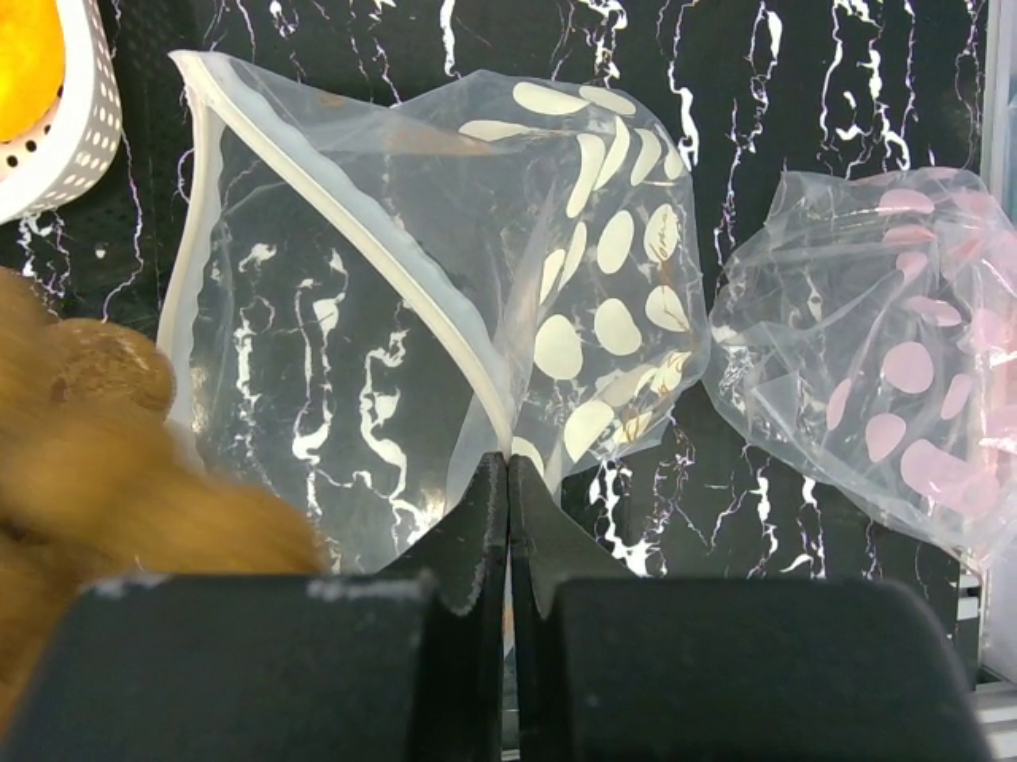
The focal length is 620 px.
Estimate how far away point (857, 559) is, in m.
0.423
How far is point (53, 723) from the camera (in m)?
0.029
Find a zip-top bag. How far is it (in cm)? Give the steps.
Position in the image: (620, 304)
Edges: (166, 305), (705, 335)
Size in the image = sqrt((705 - 166)^2 + (335 - 305)^2) = 540 px
Actual size ≈ 31.1 cm
Distance = focal length * actual size / size in the image = 620 * 31.1 / 540 = 35.7 cm
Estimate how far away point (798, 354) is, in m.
0.304
